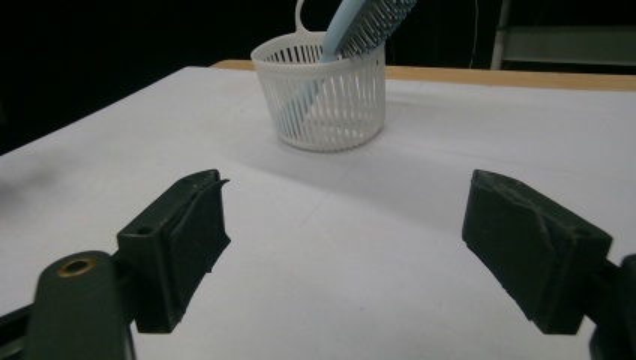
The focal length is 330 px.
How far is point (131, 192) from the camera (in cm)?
34.1
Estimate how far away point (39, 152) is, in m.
0.468
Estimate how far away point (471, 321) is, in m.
0.177
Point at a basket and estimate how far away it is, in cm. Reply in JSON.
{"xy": [326, 96], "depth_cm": 28.8}
